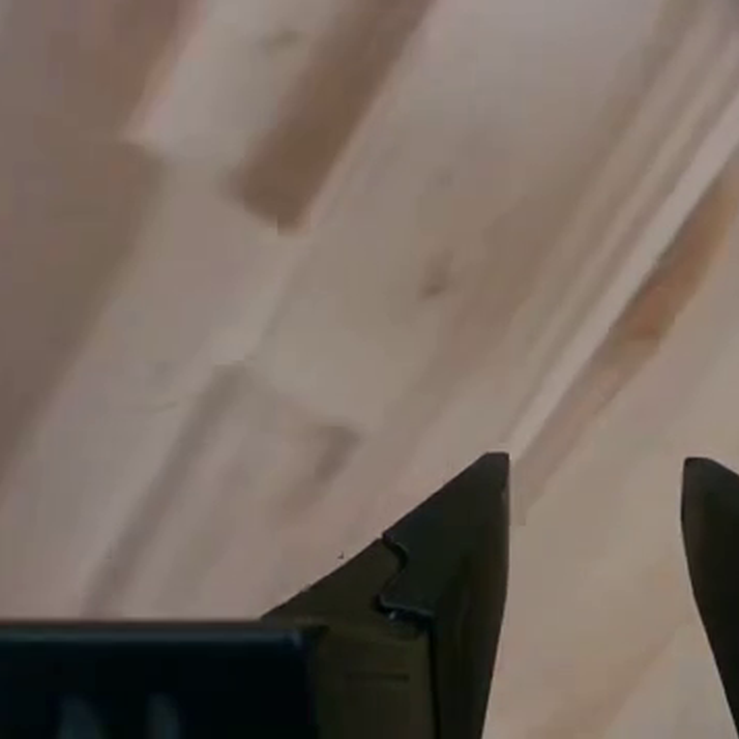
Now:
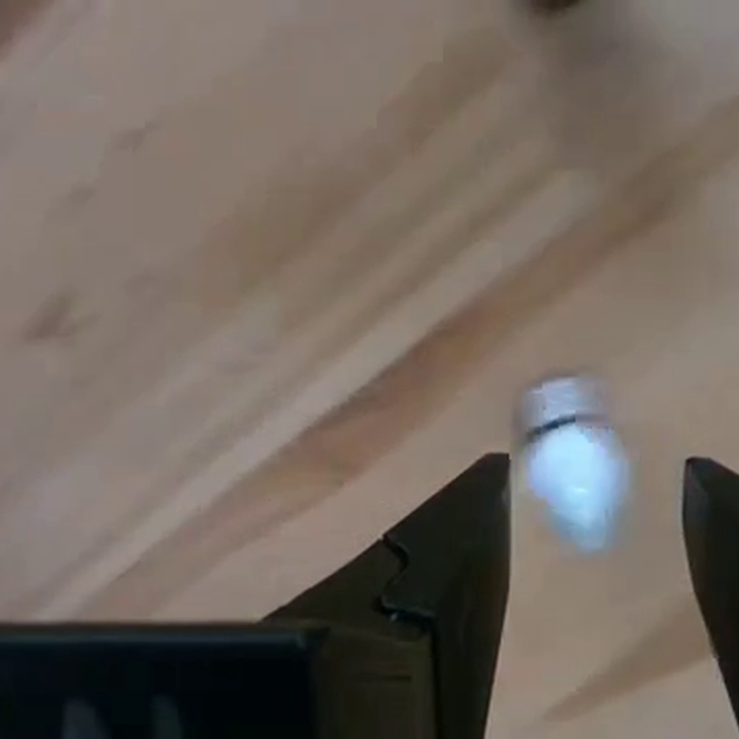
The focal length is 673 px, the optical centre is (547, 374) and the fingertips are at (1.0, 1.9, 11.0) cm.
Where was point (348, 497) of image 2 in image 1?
[663, 357]
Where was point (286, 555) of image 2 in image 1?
[628, 420]
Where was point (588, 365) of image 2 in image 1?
out of view
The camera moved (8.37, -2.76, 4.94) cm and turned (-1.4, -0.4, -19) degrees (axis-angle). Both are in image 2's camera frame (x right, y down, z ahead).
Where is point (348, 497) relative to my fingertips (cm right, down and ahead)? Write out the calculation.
In image 1: (663, 357)
Lens distortion: small
With the camera's turn undone = (663, 357) rotated by (1.4, 0.4, 19) degrees = (670, 380)
Shift in x = 670 - 348 = 322 px
Pixels from centre = 670 - 547 = 123 px
Depth = (focal length * move right - pixels from centre * move ahead) / shift = (673 * 8.37 - 123 * 4.94) / 322 = (5633.01 - 607.62) / 322 = 5025.39 / 322 = 15.6 cm
Right of the camera = (x - centre x) * depth / focal length = (348 - 547) * 15.6 / 673 = -4.6 cm
Down from the camera = (y - centre y) * depth / focal length = (497 - 374) * 15.6 / 673 = 2.9 cm
Offset = (right, down, depth) - fingertips = (-4.6, 2.9, 15.6) - (1.0, 1.9, 11.0) = (-5.6, 1.0, 4.6) cm
Would the fingertips close on that exact spot? no
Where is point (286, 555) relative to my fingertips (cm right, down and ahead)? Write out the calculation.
In image 1: (628, 420)
Lens distortion: small
With the camera's turn undone = (628, 420) rotated by (1.4, 0.4, 19) degrees = (616, 428)
Shift in x = 616 - 286 = 330 px
Pixels from centre = 616 - 547 = 69 px
Depth = (focal length * move right - pixels from centre * move ahead) / shift = (673 * 8.37 - 69 * 4.94) / 330 = (5633.01 - 340.86) / 330 = 5292.15 / 330 = 16.0 cm
Right of the camera = (x - centre x) * depth / focal length = (286 - 547) * 16.0 / 673 = -6.2 cm
Down from the camera = (y - centre y) * depth / focal length = (555 - 374) * 16.0 / 673 = 4.3 cm
Offset = (right, down, depth) - fingertips = (-6.2, 4.3, 16.0) - (1.0, 1.9, 11.0) = (-7.2, 2.4, 5.0) cm
Would the fingertips close on that exact spot? no
